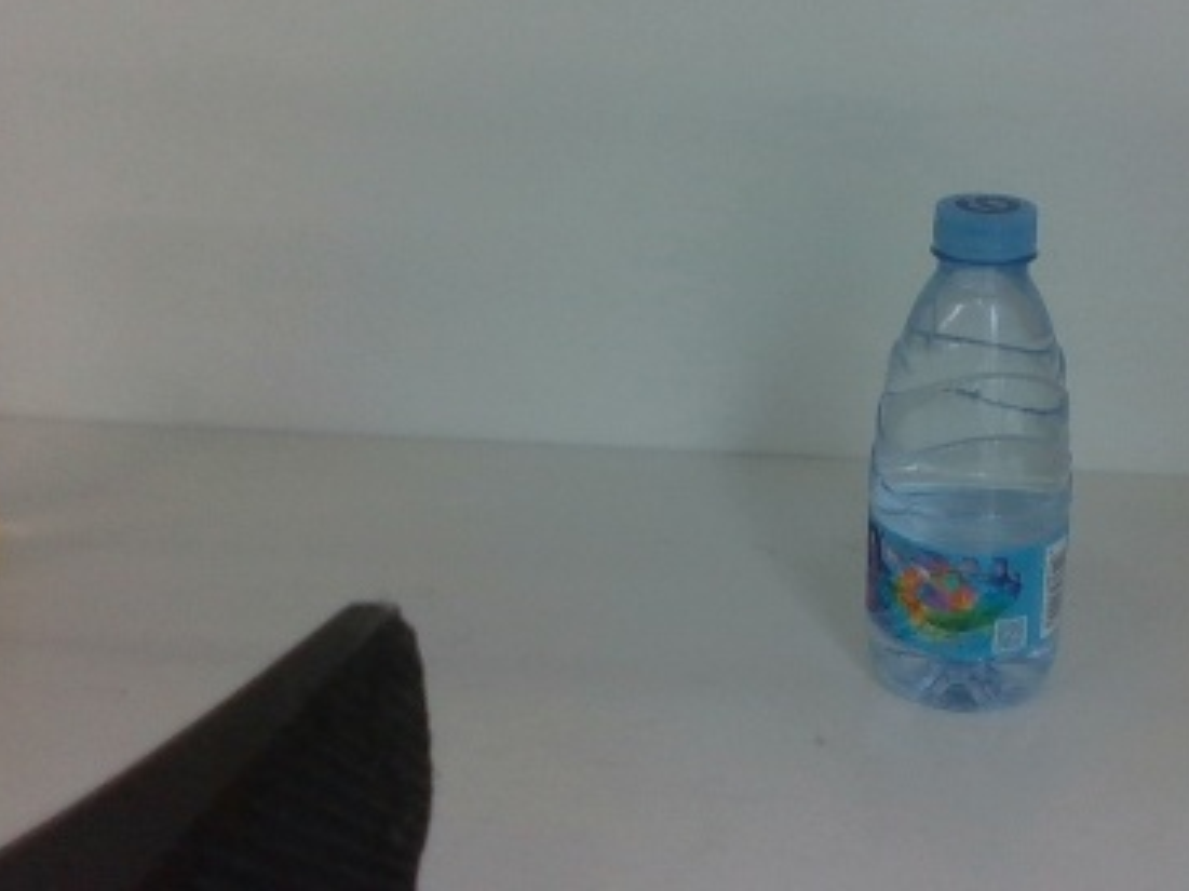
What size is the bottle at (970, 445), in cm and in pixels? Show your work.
Actual span: about 16.7 cm
Edges: (970, 196), (970, 707)
Span in pixels = 707 - 196 = 511 px
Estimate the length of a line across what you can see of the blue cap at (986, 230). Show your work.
Actual span: about 3.0 cm
Edges: (934, 230), (1035, 230)
Span in pixels = 1035 - 934 = 101 px
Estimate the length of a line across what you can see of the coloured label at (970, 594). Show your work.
Actual span: about 6.3 cm
Edges: (868, 588), (1062, 601)
Span in pixels = sqrt((1062 - 868)^2 + (601 - 588)^2) = 194 px
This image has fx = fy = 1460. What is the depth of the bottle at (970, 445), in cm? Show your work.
Depth = focal length * actual span / span in pixels = 1460 * 16.7 / 511 = 47.7 cm
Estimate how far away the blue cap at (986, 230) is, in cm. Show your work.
Depth = focal length * actual span / span in pixels = 1460 * 3.0 / 101 = 43.4 cm
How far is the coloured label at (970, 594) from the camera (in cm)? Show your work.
Depth = focal length * actual span / span in pixels = 1460 * 6.3 / 194 = 47.4 cm
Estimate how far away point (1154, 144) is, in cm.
62.1
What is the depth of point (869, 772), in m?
0.455
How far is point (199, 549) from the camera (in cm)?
57.8
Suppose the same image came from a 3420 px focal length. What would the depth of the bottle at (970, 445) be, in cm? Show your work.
Depth = focal length * actual span / span in pixels = 3420 * 16.7 / 511 = 111.8 cm
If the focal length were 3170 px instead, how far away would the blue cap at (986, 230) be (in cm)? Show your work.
Depth = focal length * actual span / span in pixels = 3170 * 3.0 / 101 = 94.2 cm
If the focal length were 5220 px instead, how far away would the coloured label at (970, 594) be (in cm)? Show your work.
Depth = focal length * actual span / span in pixels = 5220 * 6.3 / 194 = 169.5 cm
